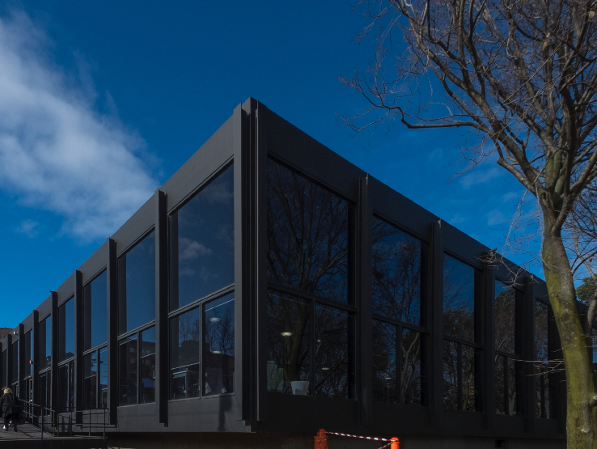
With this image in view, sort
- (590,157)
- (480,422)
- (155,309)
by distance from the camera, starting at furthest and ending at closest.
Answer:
1. (480,422)
2. (155,309)
3. (590,157)

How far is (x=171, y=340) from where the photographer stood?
13.8 meters

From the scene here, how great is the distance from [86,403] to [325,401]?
11106 millimetres

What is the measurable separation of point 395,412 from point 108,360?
8.50m

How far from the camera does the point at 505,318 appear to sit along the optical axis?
64.8ft

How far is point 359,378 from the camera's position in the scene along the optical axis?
12452 millimetres

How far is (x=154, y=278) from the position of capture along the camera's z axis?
15.0 m

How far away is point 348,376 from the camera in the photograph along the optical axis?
40.4 ft

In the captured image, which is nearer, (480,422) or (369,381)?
(369,381)

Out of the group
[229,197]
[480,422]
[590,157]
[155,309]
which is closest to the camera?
[590,157]

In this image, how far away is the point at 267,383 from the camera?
10465 millimetres

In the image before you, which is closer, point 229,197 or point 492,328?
point 229,197

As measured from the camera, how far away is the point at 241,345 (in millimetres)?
10306

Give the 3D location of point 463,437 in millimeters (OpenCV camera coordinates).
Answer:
(4527, 5857, 16274)

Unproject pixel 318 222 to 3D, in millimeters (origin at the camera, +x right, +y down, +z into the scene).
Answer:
(408, -29, 12357)

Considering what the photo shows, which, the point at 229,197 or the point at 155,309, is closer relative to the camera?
the point at 229,197

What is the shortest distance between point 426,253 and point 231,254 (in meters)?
6.50

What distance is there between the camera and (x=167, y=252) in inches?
561

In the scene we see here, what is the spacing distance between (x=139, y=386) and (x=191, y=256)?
4335 mm

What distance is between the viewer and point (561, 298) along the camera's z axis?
10.4m

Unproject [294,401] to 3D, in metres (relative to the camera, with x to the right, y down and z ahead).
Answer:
(-0.07, 3.24, 10.83)

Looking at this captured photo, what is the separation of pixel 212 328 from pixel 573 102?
7638mm

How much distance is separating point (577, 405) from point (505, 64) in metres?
6.03
